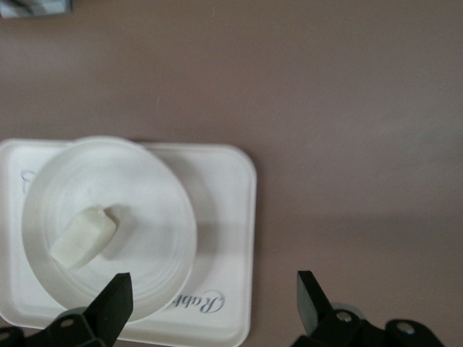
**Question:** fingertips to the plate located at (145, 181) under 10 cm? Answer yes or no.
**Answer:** No

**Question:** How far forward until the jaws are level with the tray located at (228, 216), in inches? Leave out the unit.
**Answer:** 5.2

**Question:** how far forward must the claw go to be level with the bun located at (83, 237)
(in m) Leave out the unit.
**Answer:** 0.112

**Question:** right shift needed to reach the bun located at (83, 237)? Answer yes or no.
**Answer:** No

